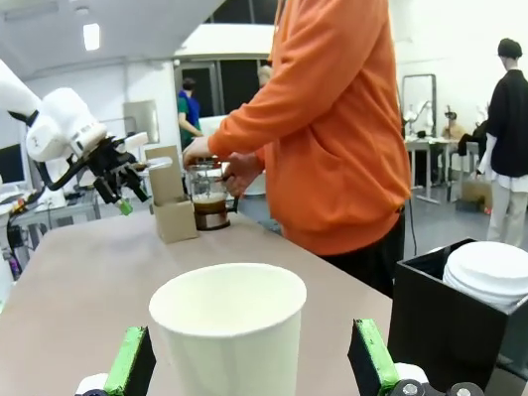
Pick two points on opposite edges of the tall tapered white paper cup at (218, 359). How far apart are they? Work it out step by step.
Physical span ≈ 7.1 cm
Endpoints: (169, 359), (297, 359)
Span in the image = 297 - 169 = 128 px
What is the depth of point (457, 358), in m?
0.214
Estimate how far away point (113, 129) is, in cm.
613.3
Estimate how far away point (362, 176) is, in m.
0.661
